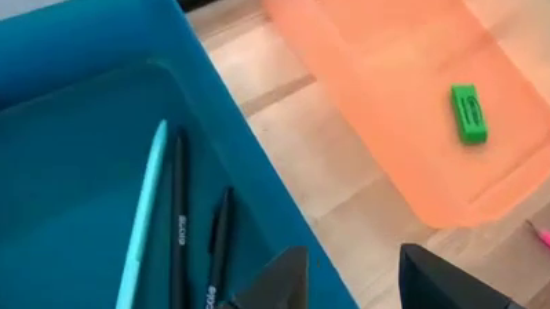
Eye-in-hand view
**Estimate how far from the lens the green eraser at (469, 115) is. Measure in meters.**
0.343 meters

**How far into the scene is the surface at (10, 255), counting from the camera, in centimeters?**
27.4 centimeters

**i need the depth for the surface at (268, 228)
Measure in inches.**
11.5 inches

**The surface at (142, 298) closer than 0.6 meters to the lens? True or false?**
True

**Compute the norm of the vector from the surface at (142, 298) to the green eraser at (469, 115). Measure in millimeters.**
271 millimeters

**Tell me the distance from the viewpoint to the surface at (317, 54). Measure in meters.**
0.324 meters

